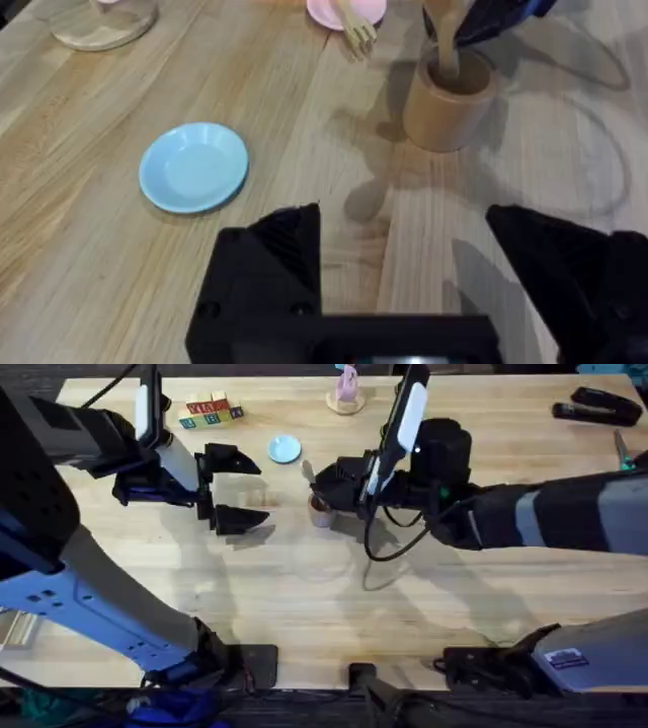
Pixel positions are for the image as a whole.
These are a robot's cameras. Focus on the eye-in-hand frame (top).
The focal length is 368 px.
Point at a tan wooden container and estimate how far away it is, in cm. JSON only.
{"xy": [446, 96], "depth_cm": 24.7}
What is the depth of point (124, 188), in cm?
27.7
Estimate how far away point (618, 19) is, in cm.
37.8
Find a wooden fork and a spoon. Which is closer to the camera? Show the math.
Wooden fork: pixel (356, 31), depth ≈ 34.1 cm
Spoon: pixel (443, 46), depth ≈ 22.5 cm
Comparison: 22.5 < 34.1
Answer: spoon
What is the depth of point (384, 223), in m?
0.26
